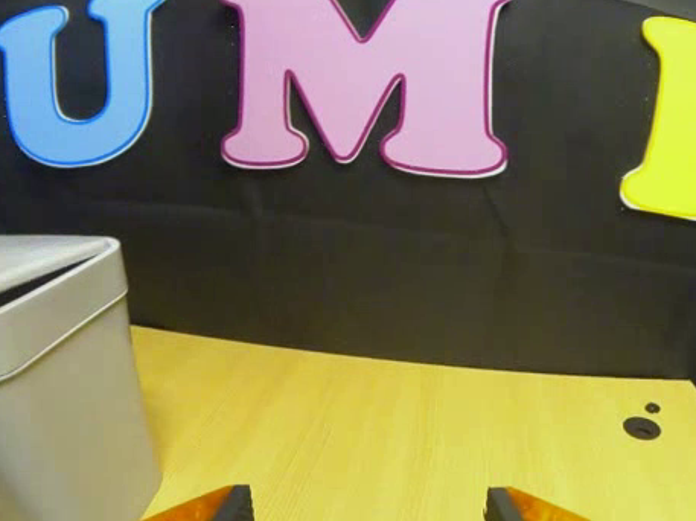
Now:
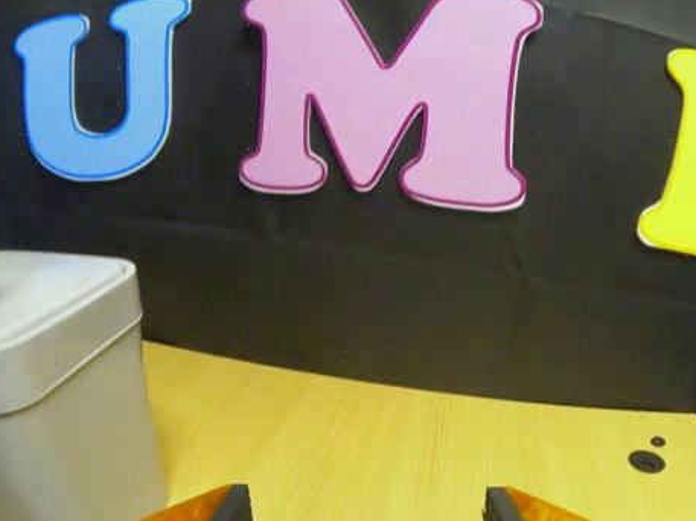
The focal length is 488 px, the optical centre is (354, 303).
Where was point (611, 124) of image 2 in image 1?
[589, 90]
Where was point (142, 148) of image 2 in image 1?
[124, 132]
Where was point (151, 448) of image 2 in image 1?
[143, 425]
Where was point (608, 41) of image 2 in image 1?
[583, 11]
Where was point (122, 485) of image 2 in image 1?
[115, 462]
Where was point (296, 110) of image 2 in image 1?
[275, 87]
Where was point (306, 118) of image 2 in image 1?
[286, 94]
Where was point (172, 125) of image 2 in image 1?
[153, 108]
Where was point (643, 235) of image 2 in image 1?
[626, 198]
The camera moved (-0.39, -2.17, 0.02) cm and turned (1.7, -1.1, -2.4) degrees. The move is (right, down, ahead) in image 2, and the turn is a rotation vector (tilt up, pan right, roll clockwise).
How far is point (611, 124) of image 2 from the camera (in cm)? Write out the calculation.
Same point in image 1: (589, 90)
Lens distortion: too large to triangulate
Estimated depth ≈ 50.9 cm
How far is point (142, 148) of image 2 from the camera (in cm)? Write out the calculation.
Same point in image 1: (124, 132)
Lens distortion: too large to triangulate
Estimated depth ≈ 60.2 cm
